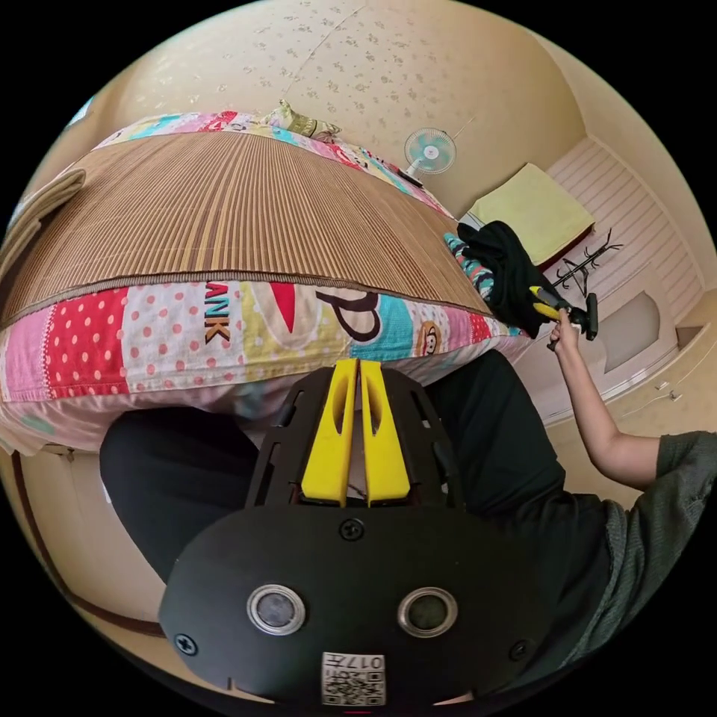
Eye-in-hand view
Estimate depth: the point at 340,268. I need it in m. 0.284 meters
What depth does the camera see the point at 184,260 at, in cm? 16.9 centimeters
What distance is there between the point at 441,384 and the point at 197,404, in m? 0.537 meters
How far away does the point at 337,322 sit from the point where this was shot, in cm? 25.3 centimeters
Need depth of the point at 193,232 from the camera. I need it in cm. 18.7 centimeters
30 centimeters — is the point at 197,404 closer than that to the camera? Yes
